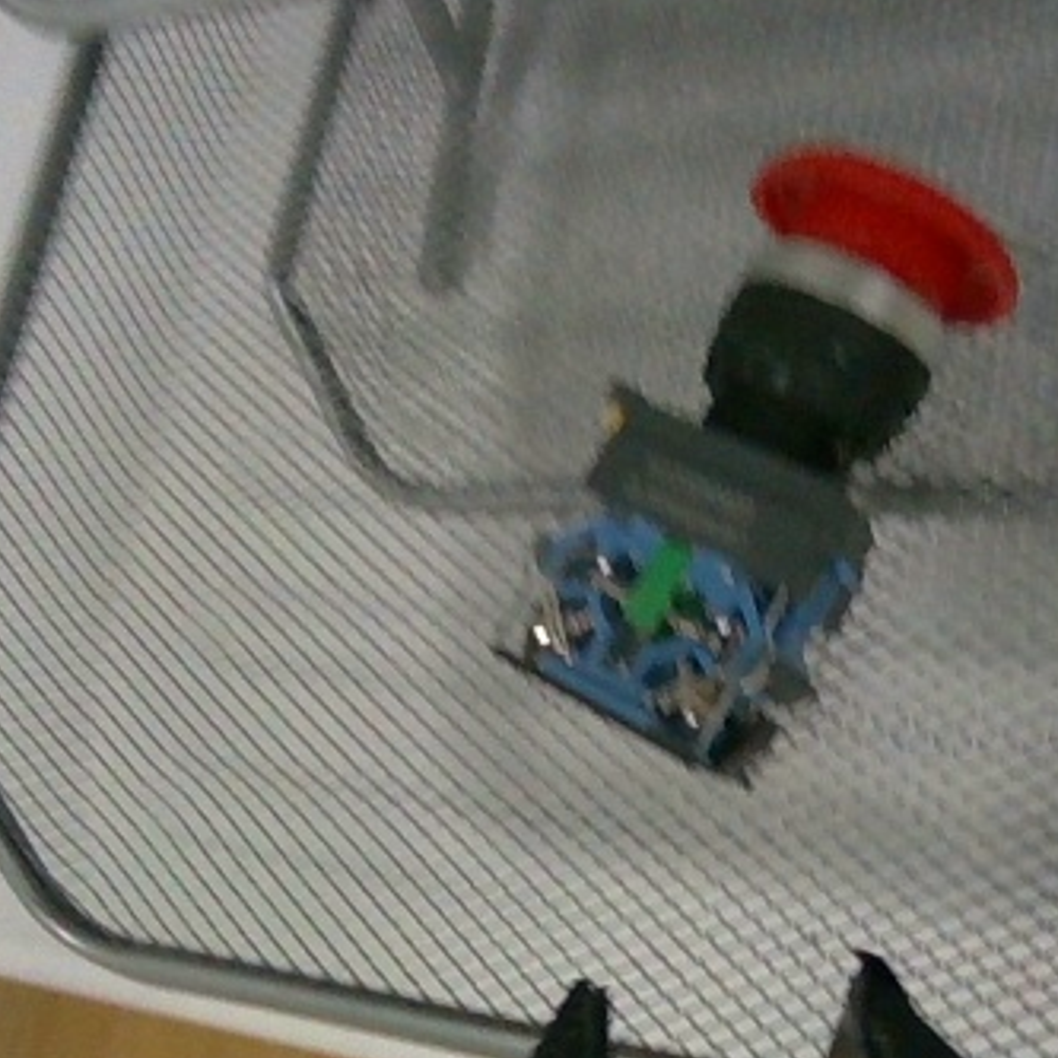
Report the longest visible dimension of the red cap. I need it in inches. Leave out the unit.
1.4
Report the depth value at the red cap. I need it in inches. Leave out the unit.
6.3
